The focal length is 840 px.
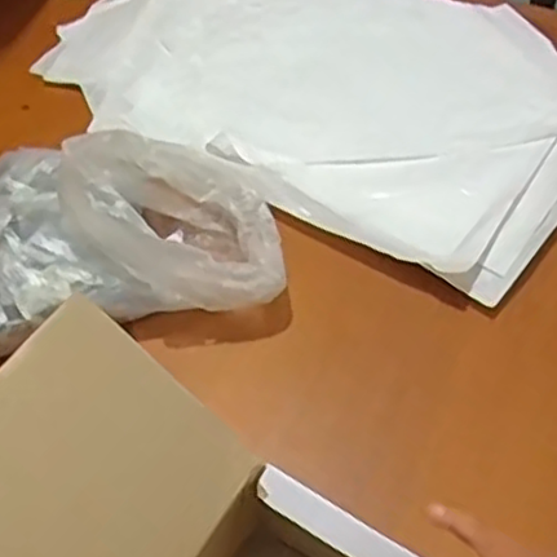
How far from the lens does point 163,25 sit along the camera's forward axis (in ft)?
2.74

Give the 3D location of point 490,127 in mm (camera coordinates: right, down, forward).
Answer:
(194, -138, 763)

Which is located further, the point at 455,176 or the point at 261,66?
the point at 261,66

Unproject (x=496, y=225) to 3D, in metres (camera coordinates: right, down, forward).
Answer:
(0.178, -0.043, 0.681)

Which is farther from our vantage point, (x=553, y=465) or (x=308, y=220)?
(x=308, y=220)

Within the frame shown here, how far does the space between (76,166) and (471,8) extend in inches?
19.13

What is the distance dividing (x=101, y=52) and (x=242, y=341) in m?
0.36

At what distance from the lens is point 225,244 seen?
0.69m

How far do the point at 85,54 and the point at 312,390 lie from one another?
0.43 metres

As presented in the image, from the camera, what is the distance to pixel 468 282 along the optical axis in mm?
661

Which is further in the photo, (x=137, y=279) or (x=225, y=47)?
(x=225, y=47)

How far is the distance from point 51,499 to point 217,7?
1.899 feet

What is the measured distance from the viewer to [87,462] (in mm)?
457

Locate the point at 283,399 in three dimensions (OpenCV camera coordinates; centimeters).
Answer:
(0.4, 9.3, 64.1)

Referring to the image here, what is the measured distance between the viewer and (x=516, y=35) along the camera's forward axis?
2.773 feet

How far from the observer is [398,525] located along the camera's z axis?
1.970 ft

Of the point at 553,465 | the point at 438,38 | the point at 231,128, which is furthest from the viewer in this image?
the point at 438,38

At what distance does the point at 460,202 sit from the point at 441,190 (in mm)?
21

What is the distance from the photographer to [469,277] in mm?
660

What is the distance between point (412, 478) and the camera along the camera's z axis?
0.61m

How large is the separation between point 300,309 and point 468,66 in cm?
33.0

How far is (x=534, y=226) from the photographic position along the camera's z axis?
0.69 metres

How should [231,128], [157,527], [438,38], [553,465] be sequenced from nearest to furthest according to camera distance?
[157,527]
[553,465]
[231,128]
[438,38]
